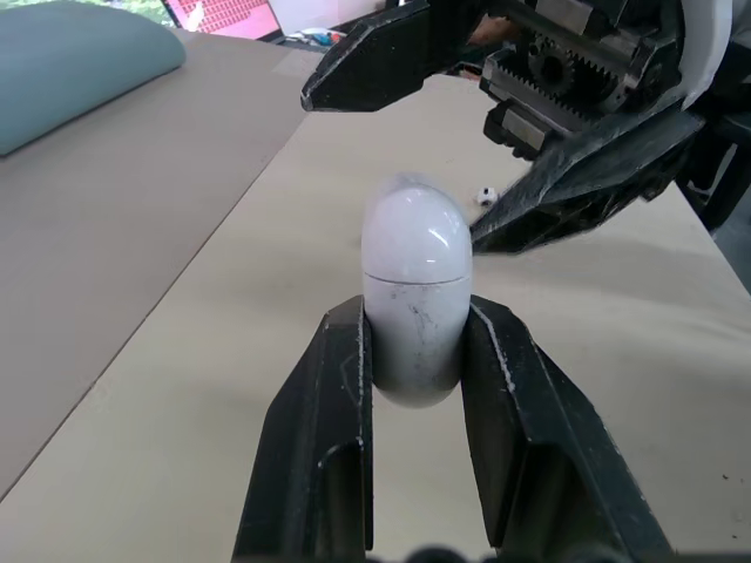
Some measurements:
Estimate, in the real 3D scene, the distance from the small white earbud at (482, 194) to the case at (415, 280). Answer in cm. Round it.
29
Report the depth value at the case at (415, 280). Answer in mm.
78
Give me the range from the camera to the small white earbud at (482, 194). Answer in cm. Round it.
35
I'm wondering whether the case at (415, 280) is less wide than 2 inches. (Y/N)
Y
